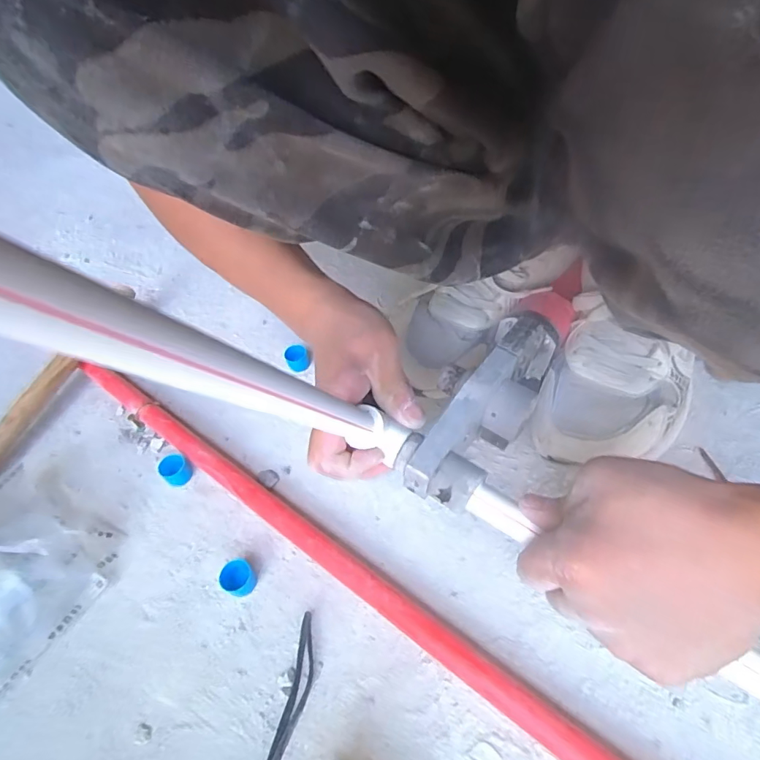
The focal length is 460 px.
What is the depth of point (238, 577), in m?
0.339
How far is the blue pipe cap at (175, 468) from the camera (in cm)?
41.7
